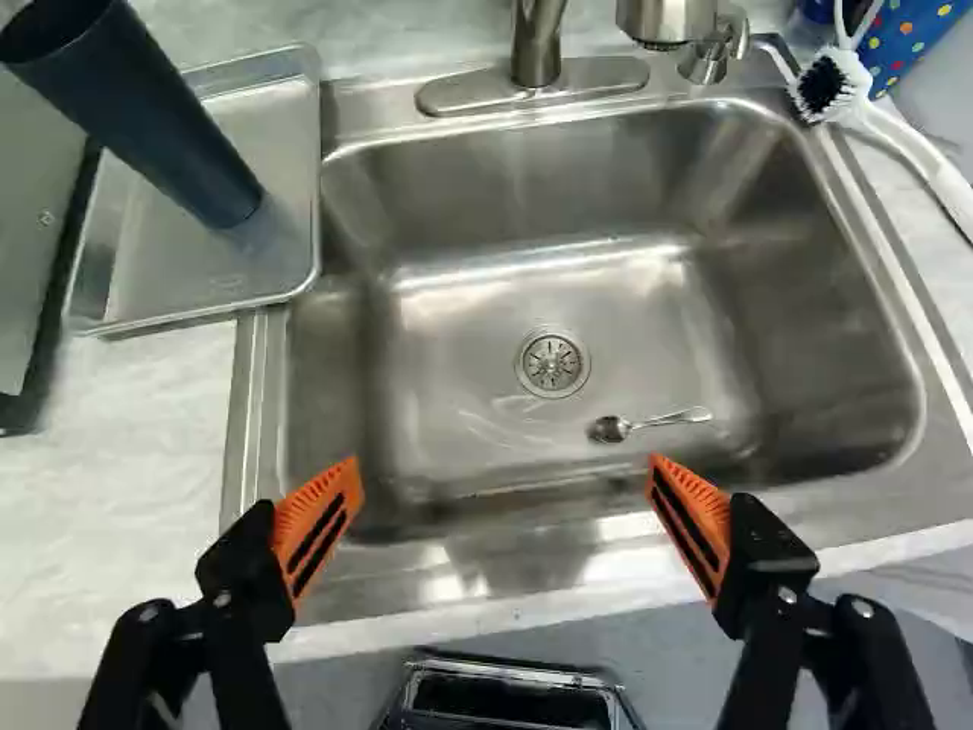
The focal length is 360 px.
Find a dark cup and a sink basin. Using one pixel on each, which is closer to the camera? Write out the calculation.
Dark cup: pixel (119, 67), depth ≈ 22.4 cm
Sink basin: pixel (654, 251), depth ≈ 56.9 cm
Compare the depths: 22.4 < 56.9
Answer: dark cup
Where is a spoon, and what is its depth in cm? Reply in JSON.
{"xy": [610, 429], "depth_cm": 50.2}
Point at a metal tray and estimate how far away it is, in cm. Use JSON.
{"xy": [149, 266], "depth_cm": 35.3}
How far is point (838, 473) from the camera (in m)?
0.298
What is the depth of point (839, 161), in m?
0.364
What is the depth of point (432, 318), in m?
0.552
